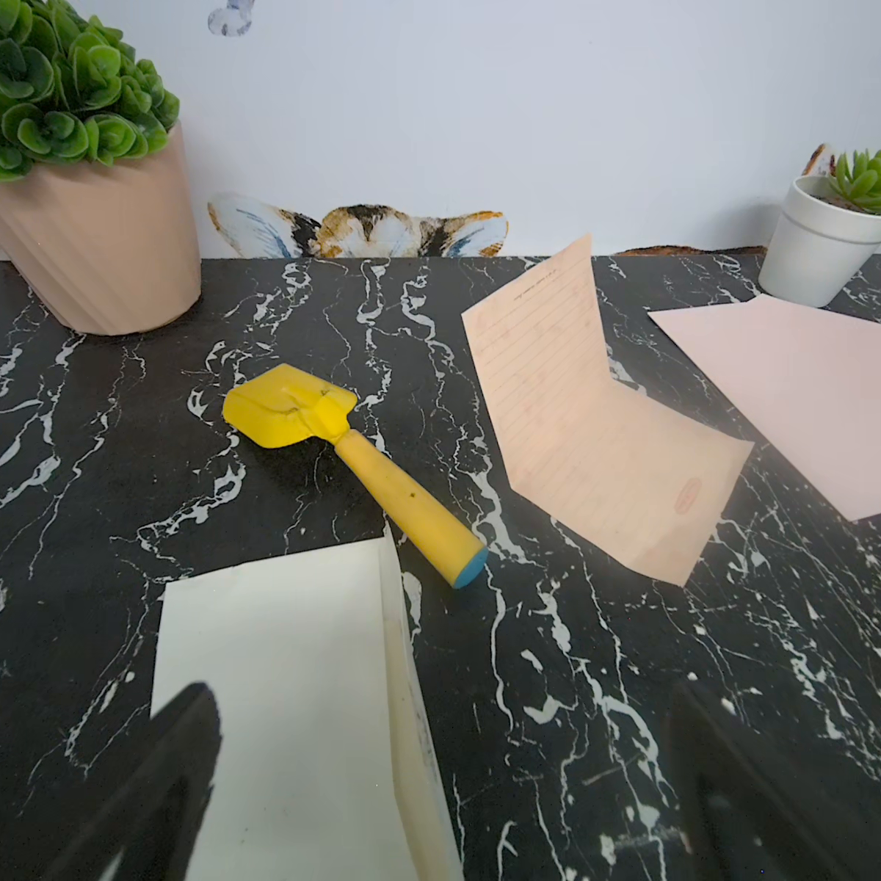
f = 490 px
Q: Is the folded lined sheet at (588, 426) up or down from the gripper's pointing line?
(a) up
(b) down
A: b
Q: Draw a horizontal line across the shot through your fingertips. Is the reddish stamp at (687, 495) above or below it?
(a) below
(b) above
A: b
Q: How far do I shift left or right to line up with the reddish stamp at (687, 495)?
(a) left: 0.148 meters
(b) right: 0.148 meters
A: b
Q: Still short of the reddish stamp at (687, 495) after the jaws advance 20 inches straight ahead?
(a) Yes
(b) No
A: b
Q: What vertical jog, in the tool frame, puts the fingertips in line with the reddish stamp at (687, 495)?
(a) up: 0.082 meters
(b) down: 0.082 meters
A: b
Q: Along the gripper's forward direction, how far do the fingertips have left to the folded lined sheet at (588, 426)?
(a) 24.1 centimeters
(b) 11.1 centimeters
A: a
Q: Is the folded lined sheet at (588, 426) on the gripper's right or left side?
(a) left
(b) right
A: b
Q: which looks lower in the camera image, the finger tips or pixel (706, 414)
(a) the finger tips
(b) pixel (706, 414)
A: a
